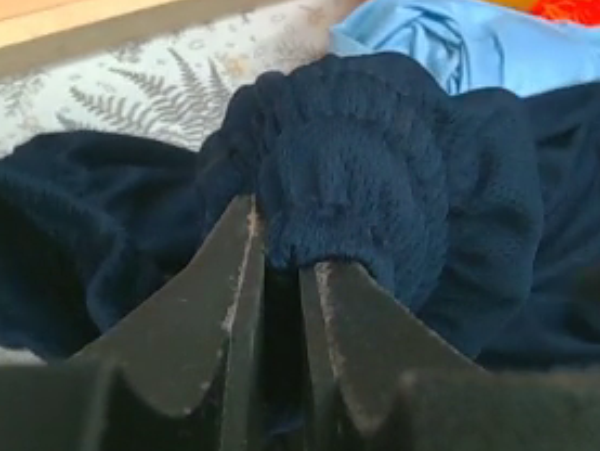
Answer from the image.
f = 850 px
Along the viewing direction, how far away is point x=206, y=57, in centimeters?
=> 56.6
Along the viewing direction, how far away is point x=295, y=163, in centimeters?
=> 13.3
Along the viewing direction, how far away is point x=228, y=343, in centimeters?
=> 8.8
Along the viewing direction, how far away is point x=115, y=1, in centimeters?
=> 49.2
